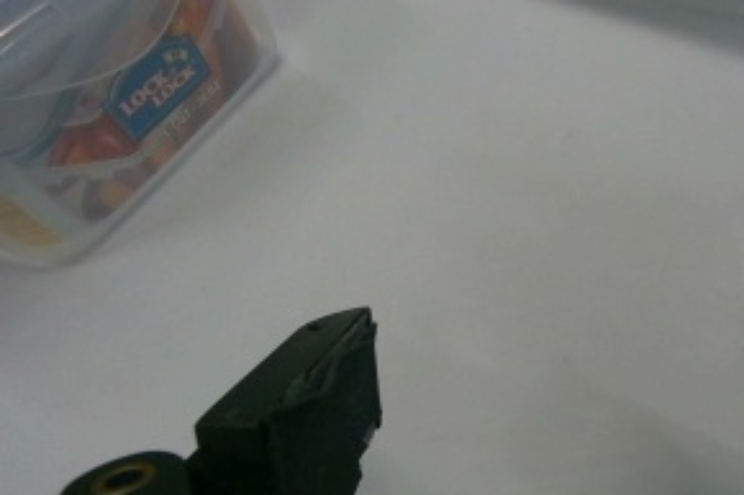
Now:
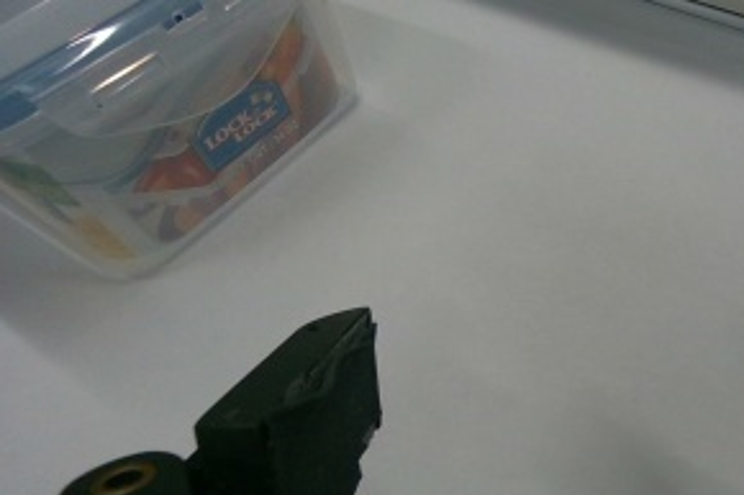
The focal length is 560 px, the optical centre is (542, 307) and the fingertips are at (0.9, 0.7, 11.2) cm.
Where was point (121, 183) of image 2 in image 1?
[33, 156]
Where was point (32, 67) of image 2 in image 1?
out of view
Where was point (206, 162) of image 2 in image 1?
[125, 130]
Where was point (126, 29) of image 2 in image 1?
out of view
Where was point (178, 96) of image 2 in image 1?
[82, 53]
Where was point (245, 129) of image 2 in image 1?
[163, 92]
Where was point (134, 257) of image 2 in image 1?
[57, 241]
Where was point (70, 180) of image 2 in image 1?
out of view
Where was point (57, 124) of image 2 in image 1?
out of view
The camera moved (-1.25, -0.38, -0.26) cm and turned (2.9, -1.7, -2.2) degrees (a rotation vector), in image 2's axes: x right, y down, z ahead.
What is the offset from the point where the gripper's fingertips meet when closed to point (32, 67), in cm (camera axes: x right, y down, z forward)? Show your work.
Match in image 1: out of view, so can't triangulate
Estimated depth ~ 13.2 cm
Right of the camera = (x - centre x) * depth / focal length = (32 - 542) * 13.2 / 560 = -12.0 cm
Down from the camera = (y - centre y) * depth / focal length = (67 - 307) * 13.2 / 560 = -5.7 cm
From the fingertips = (right, down, depth) - fingertips = (-12.0, -5.7, 13.2) - (0.9, 0.7, 11.2) = (-12.9, -6.4, 2.0) cm
Between the fingers? no
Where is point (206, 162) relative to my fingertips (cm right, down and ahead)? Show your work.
Match in image 1: (125, 130)
Lens distortion: small
With the camera's turn undone = (125, 130) rotated by (-2.9, 1.7, 2.2) degrees = (162, 149)
Disparity in x = 162 - 206 = -44 px
Pixels from centre = 162 - 542 = -380 px
Depth = (focal length * move right - pixels from centre * move ahead) / disparity = (560 * (-1.25) - (-380) * (-0.26)) / (-44) = (-700 - 98.8) / (-44) = -798.8 / (-44) = 18.2 cm
Right of the camera = (x - centre x) * depth / focal length = (206 - 542) * 18.2 / 560 = -10.9 cm
Down from the camera = (y - centre y) * depth / focal length = (162 - 307) * 18.2 / 560 = -4.7 cm
From the fingertips = (right, down, depth) - fingertips = (-10.9, -4.7, 18.2) - (0.9, 0.7, 11.2) = (-11.8, -5.4, 7.0) cm
Between the fingers? no
